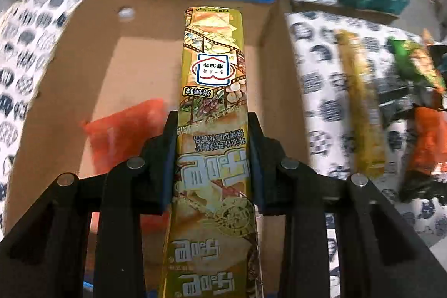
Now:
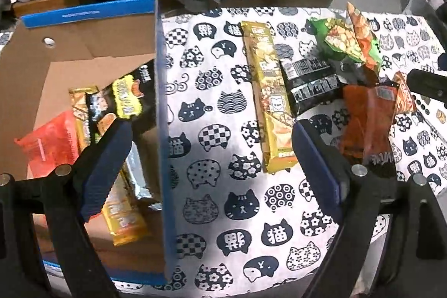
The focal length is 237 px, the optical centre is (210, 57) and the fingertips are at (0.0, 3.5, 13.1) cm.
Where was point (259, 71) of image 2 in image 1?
[359, 82]
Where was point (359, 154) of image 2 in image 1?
[427, 171]
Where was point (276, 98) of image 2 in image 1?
[372, 111]
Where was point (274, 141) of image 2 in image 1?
[370, 152]
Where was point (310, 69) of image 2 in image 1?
[395, 87]
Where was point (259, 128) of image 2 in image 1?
[354, 139]
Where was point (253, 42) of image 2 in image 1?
[351, 53]
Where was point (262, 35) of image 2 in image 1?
[358, 47]
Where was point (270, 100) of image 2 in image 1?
[368, 112]
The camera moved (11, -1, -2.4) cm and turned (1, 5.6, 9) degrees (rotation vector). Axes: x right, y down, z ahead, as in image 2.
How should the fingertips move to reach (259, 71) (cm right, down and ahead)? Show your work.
Same point in image 1: (359, 82)
Lens distortion: too large to triangulate
Depth by eye ≈ 31.0 cm
Right of the camera = (x - centre x) × depth / focal length = (259 - 210) × 31.0 / 237 = 6.4 cm
Down from the camera = (y - centre y) × depth / focal length = (71 - 57) × 31.0 / 237 = 1.8 cm
From the fingertips = (right, down, depth) - fingertips = (6.4, 1.8, 31.0) - (0.0, 3.5, 13.1) = (6.4, -1.7, 17.9) cm
Between the fingers? no
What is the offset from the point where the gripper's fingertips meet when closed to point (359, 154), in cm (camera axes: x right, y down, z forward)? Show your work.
Same point in image 1: (427, 171)
Lens distortion: too large to triangulate
Depth by eye ≈ 23.2 cm
Right of the camera ≈ 18.4 cm
Down from the camera ≈ 11.9 cm
From the fingertips = (right, down, depth) - fingertips = (18.4, 11.9, 23.2) - (0.0, 3.5, 13.1) = (18.4, 8.4, 10.1) cm
Between the fingers? no
